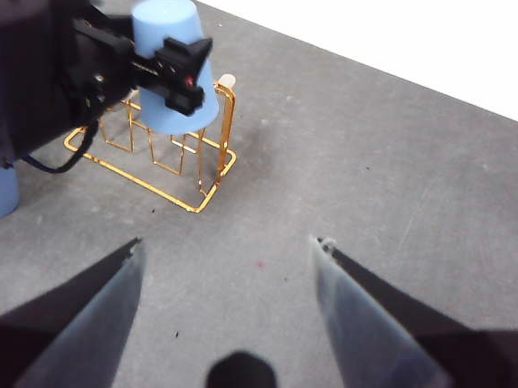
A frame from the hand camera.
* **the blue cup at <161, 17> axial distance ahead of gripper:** 20.3 cm
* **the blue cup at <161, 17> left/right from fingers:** Left 5.4 cm
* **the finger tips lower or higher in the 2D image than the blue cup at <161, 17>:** Lower
